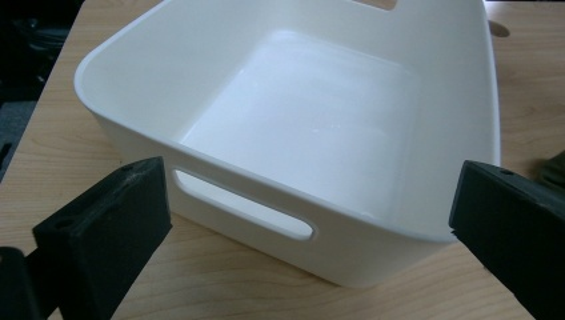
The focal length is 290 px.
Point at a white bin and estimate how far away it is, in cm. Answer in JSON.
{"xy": [287, 127], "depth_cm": 25.4}
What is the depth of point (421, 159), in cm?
21.5
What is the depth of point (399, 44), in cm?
30.9
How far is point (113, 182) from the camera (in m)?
0.07
